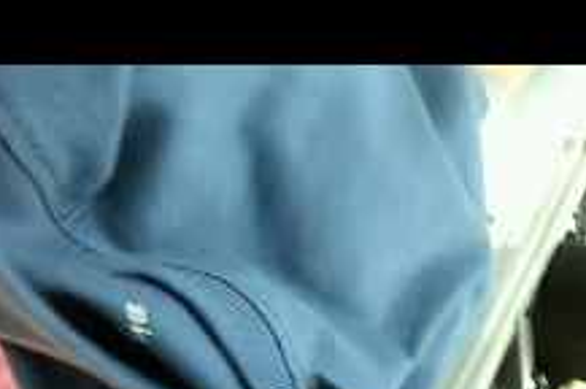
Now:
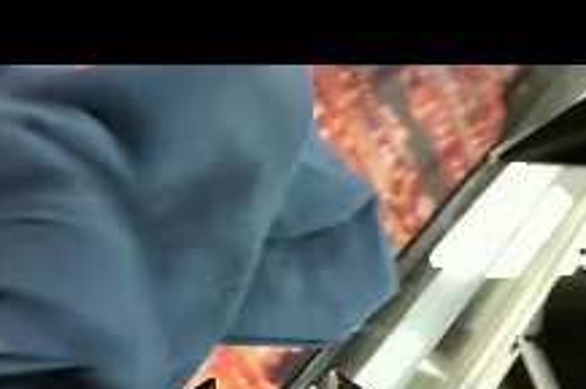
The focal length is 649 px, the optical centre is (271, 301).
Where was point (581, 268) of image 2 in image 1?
[567, 230]
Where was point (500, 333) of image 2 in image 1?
[501, 308]
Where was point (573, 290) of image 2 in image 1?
[569, 261]
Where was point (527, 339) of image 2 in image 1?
[524, 314]
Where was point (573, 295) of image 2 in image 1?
[569, 267]
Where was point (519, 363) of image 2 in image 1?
[512, 336]
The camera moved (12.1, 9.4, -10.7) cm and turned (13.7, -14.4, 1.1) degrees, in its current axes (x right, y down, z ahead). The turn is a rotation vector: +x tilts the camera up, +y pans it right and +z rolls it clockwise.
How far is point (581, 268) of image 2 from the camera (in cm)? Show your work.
Match in image 1: (567, 230)
Lens distortion: small
With the camera's turn undone = (567, 230) rotated by (-13.7, 14.4, -1.1) degrees = (796, 380)
Shift in x = 796 - 581 = 215 px
Pixels from centre = 796 - 271 = 525 px
Depth = (focal length · move right - pixels from centre · move ahead) / shift = (649 · 12.1 - 525 · (-10.7)) / 215 = (7852.9 - (-5617.5)) / 215 = 13470.4 / 215 = 62.7 cm
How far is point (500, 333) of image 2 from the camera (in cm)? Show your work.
Match in image 1: (501, 308)
Lens distortion: small
With the camera's turn undone = (501, 308) rotated by (-13.7, 14.4, -1.1) degrees = (722, 473)
Shift in x = 722 - 500 = 222 px
Pixels from centre = 722 - 271 = 451 px
Depth = (focal length · move right - pixels from centre · move ahead) / shift = (649 · 12.1 - 451 · (-10.7)) / 222 = (7852.9 - (-4825.7)) / 222 = 12678.6 / 222 = 57.1 cm
